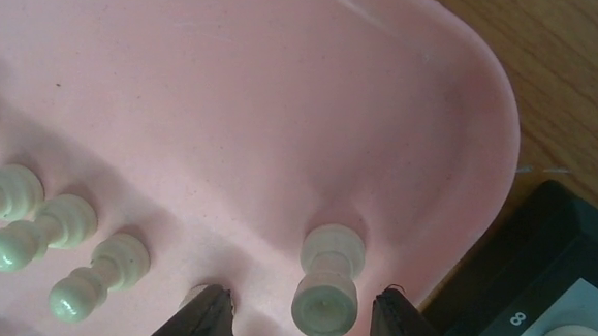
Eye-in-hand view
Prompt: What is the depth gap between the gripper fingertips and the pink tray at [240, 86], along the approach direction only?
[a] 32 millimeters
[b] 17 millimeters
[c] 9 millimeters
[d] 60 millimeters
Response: [a] 32 millimeters

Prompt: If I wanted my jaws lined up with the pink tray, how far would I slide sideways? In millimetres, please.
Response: Left: 17 millimeters

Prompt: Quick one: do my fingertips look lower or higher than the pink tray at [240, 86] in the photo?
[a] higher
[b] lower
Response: [b] lower

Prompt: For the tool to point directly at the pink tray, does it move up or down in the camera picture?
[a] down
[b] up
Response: [b] up

